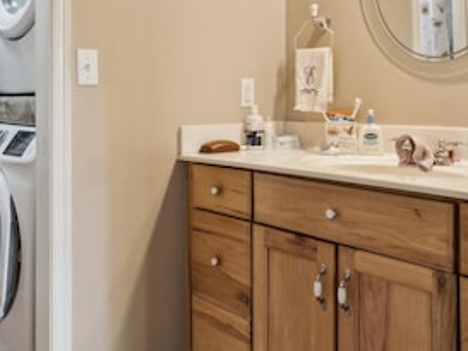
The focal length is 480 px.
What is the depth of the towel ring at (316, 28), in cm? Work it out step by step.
Edge pixels: (314, 2), (314, 48)
True span ≈ 18.3 cm
Span in the image = 48 − 2 = 46 px
Distance from the camera = focal length × true span ÷ span in the image = 480 × 18.3 ÷ 46 = 191.0 cm
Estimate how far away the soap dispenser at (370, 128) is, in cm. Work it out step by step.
Edge pixels: (372, 109), (371, 153)
True span ≈ 15.7 cm
Span in the image = √((372 − 371)² + (153 − 109)²) = 44 px
Distance from the camera = focal length × true span ÷ span in the image = 480 × 15.7 ÷ 44 = 171.3 cm
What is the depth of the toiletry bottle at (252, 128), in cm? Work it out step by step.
Edge pixels: (253, 105), (253, 147)
True span ≈ 16.7 cm
Span in the image = 147 − 105 = 42 px
Distance from the camera = focal length × true span ÷ span in the image = 480 × 16.7 ÷ 42 = 190.9 cm
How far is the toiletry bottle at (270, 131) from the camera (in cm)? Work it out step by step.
Edge pixels: (269, 117), (269, 149)
True span ≈ 13.2 cm
Span in the image = 149 − 117 = 32 px
Distance from the camera = focal length × true span ÷ span in the image = 480 × 13.2 ÷ 32 = 198.0 cm
